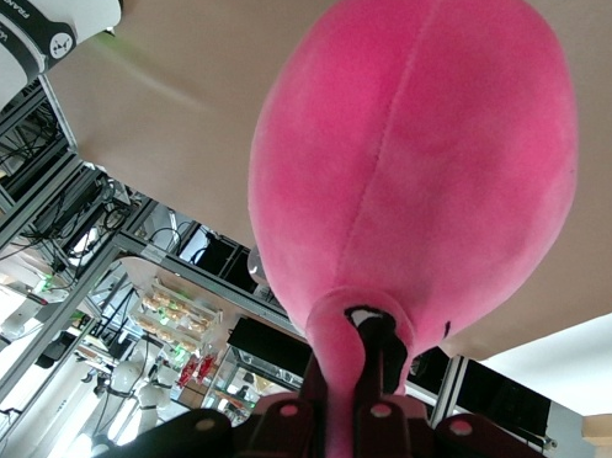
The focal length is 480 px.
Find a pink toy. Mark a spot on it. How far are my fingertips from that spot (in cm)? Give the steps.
Where the fingertips would meet: at (346, 396), depth ≈ 16.4 cm
Pink toy: at (413, 164), depth ≈ 15.7 cm
Ahead = object depth - fingertip depth = 15.7 - 16.4 = -0.7 cm
Right of the fingertips ≈ 2.2 cm
Down from the fingertips ≈ -7.9 cm
Straight-line distance = √(ahead² + right² + down²) = √((-0.7)² + 2.2² + (-7.9)²) = 8.2 cm
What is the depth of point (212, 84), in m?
0.772
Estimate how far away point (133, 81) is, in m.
0.859
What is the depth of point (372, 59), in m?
0.164
